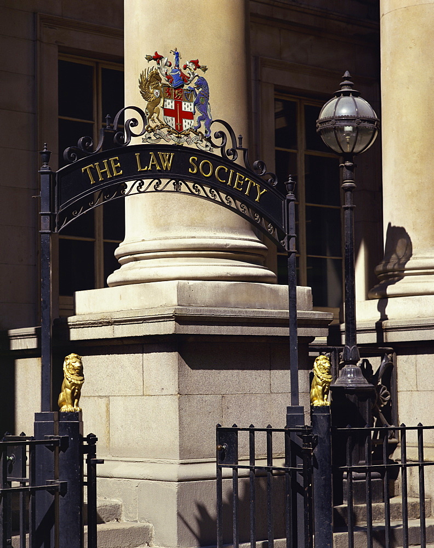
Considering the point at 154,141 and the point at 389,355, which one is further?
the point at 389,355

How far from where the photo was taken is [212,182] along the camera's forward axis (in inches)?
617

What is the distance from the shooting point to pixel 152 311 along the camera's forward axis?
17.6 m

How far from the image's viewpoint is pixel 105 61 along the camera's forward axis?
28620mm

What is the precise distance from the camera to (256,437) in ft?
60.1

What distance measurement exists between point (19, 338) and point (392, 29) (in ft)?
24.2

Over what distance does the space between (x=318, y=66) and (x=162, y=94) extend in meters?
14.2

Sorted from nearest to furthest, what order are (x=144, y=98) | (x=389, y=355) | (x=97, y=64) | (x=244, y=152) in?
(x=244, y=152) → (x=144, y=98) → (x=389, y=355) → (x=97, y=64)

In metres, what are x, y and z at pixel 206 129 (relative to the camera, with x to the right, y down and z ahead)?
(-0.11, -1.44, 18.90)

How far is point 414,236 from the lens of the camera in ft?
78.5

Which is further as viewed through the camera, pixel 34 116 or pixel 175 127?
pixel 34 116

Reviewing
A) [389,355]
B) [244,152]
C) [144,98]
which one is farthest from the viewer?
[389,355]

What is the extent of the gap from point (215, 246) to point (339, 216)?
15.4 m

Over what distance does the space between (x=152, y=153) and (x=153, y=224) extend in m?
3.75

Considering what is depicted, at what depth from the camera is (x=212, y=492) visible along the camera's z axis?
1724cm

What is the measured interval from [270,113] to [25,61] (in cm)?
600

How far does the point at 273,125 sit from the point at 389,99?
269 inches

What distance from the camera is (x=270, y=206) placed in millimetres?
16076

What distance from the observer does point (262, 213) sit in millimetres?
15931

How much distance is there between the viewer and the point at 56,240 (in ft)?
87.6

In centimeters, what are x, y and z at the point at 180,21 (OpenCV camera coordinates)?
(-37, -255, 1919)

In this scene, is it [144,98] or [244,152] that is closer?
[244,152]

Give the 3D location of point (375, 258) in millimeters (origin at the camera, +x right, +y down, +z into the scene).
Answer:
(2741, -261, 32879)
